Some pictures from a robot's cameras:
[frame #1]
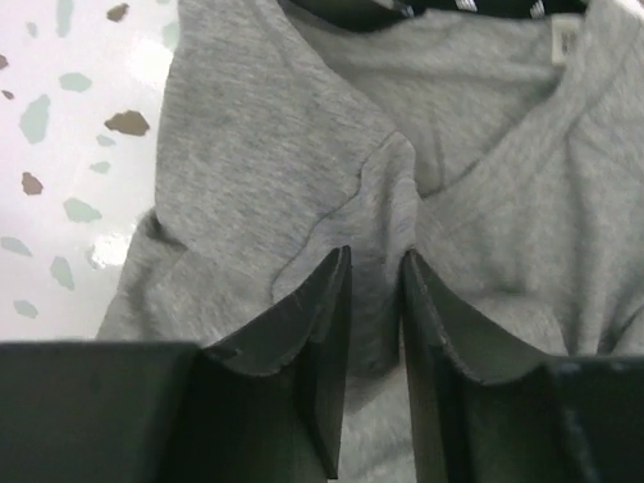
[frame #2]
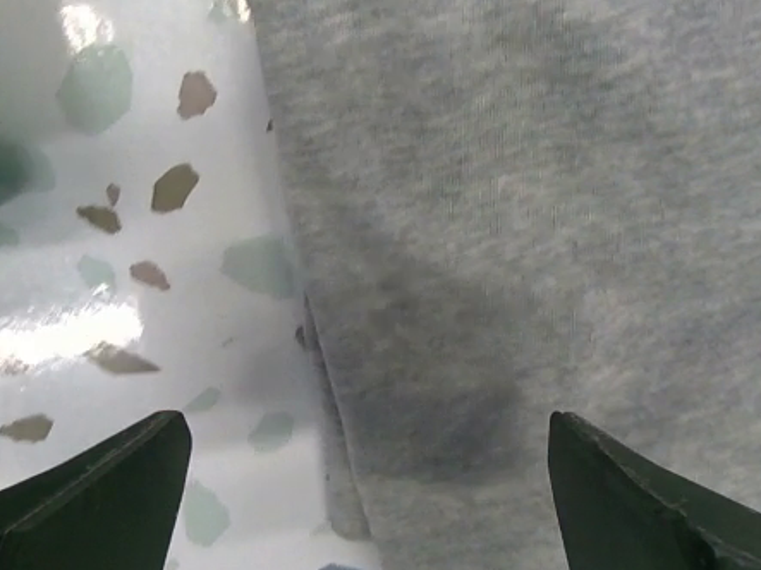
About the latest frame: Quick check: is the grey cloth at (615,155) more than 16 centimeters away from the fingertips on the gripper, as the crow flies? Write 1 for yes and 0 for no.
0
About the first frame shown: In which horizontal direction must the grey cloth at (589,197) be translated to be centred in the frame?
left
